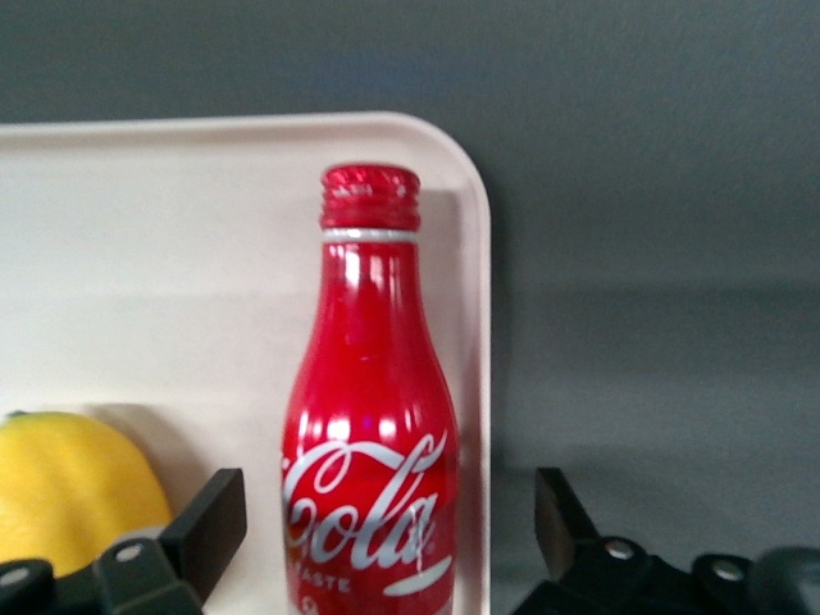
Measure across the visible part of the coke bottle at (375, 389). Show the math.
Real size ≈ 4.5 cm
Edges: (294, 389), (447, 389)
Size in the image = 447 − 294 = 153 px
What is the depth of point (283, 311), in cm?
17.8
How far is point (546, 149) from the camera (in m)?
0.172
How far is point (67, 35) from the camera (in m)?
0.177
